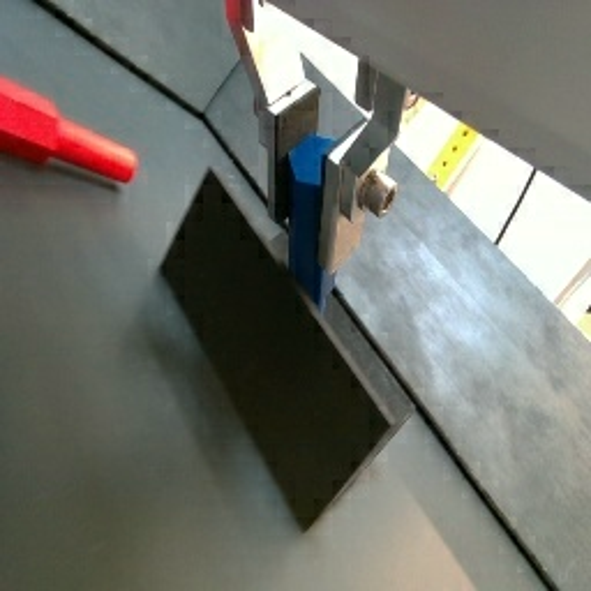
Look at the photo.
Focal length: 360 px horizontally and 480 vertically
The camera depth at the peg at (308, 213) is 13.7 cm.
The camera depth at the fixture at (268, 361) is 15.1 cm.
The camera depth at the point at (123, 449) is 10.8 cm.
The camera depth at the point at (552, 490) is 31.3 cm.
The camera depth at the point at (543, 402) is 34.7 cm.
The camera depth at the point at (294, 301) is 14.6 cm.
